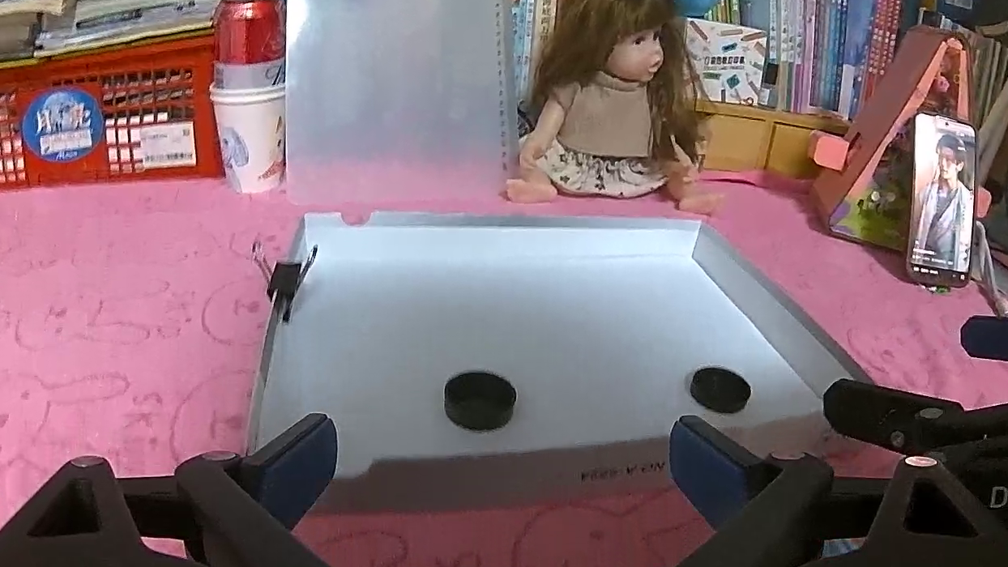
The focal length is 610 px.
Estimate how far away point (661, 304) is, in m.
0.396
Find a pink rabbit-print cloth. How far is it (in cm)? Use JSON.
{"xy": [98, 319], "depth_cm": 31.3}
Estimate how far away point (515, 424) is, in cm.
28.1
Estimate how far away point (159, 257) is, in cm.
39.1
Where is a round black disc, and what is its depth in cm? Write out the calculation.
Position in the image: (476, 400)
Edges: (444, 400), (515, 400)
Apparent size = 515 − 444 = 71 px
Actual size ≈ 3.4 cm
Depth = focal length × actual size ÷ apparent size = 610 × 3.4 ÷ 71 = 29.2 cm
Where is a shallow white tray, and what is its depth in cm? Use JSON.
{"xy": [598, 316], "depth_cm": 37.3}
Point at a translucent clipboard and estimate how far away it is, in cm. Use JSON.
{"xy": [399, 108], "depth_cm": 54.1}
